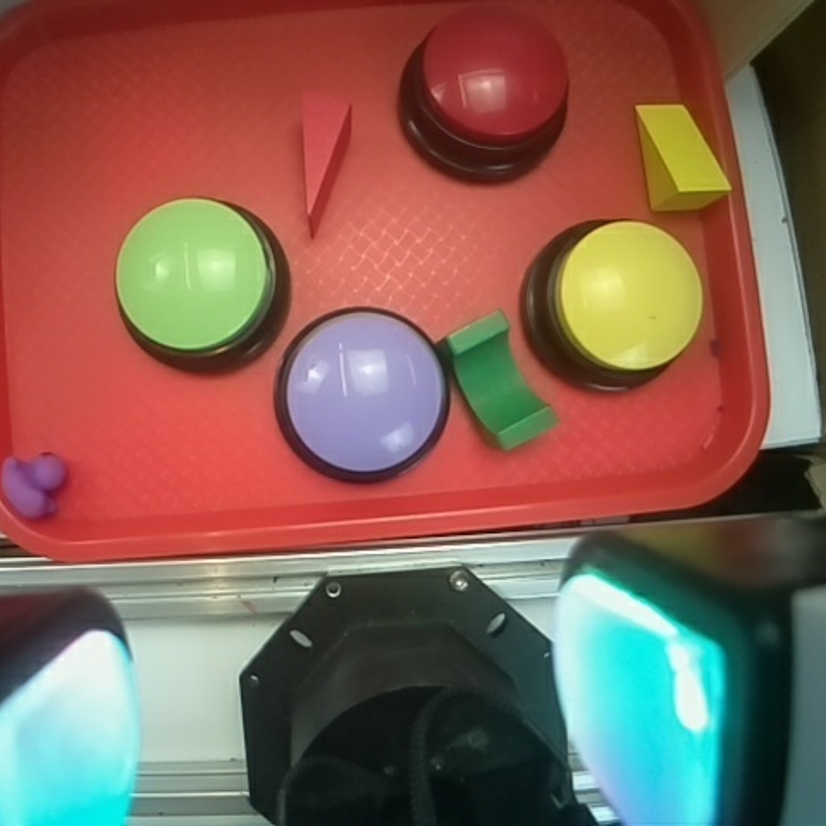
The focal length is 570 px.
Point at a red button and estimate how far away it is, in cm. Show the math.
Location: (493, 64)
Endpoints: (424, 75), (567, 75)
Span in pixels = 567 - 424 = 143 px
Real span ≈ 6.8 cm
Distance from the camera = focal length * real span / span in pixels = 570 * 6.8 / 143 = 27.1 cm
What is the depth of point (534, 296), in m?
0.278
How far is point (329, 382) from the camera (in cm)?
25.4
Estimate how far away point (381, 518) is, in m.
0.276
